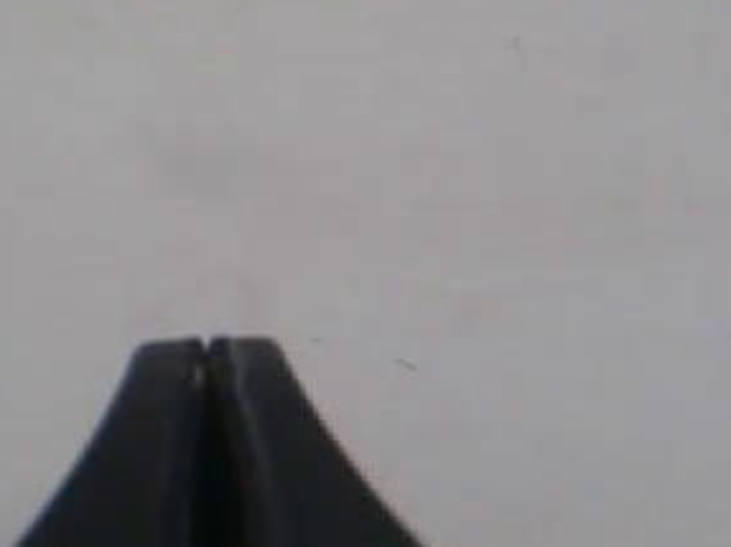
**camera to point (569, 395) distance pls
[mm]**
Around 251 millimetres.

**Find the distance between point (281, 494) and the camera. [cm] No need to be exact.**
About 9 centimetres.

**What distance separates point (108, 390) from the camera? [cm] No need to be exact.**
Approximately 24 centimetres.

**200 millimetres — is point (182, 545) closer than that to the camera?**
Yes

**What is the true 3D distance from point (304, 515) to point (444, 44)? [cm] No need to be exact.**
It comes to 19 centimetres.

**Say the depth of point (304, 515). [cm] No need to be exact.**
9 centimetres, roughly.

